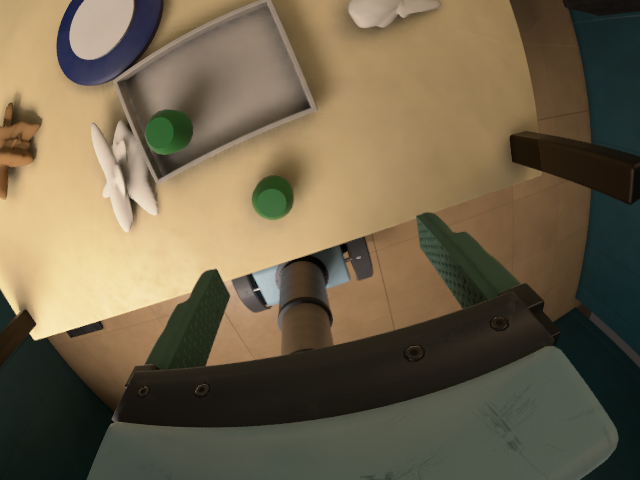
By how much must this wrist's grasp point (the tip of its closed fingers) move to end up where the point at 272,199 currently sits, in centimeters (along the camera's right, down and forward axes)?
(-6.9, -7.0, 26.5)

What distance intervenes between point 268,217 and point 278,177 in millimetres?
66

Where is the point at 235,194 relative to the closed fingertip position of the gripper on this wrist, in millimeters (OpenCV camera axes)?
(-139, -86, 308)

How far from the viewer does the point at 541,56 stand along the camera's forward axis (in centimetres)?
107.8

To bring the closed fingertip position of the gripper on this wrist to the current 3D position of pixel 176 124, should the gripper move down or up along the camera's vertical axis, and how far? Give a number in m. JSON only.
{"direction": "up", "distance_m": 0.166}

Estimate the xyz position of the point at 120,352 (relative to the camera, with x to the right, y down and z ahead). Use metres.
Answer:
(-1.438, 0.811, 1.614)

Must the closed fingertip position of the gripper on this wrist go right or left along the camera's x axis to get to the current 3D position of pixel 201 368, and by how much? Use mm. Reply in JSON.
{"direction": "left", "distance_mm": 30}

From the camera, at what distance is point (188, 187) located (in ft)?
1.466

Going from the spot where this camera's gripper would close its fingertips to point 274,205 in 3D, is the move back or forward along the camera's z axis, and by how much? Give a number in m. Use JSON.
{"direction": "forward", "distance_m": 0.269}

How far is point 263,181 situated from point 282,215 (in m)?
0.060

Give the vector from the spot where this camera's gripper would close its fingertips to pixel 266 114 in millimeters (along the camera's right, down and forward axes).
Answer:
(-81, -203, 255)

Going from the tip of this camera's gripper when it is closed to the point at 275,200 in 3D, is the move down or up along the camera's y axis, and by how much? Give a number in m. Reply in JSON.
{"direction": "up", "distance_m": 0.068}

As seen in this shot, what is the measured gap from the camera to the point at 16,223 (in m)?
0.416

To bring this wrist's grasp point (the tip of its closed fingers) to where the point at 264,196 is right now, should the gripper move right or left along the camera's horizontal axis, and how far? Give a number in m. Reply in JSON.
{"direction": "left", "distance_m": 0.080}

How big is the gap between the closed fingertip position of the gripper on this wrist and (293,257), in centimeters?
36.8

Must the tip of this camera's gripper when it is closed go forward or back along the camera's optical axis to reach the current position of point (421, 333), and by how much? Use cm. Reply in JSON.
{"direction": "back", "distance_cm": 9.3}

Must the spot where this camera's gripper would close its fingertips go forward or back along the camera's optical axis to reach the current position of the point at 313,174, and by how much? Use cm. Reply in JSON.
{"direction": "forward", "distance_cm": 30.8}

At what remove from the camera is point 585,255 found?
1.668 metres

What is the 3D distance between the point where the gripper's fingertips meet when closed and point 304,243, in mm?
356

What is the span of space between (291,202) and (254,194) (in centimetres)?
5.8
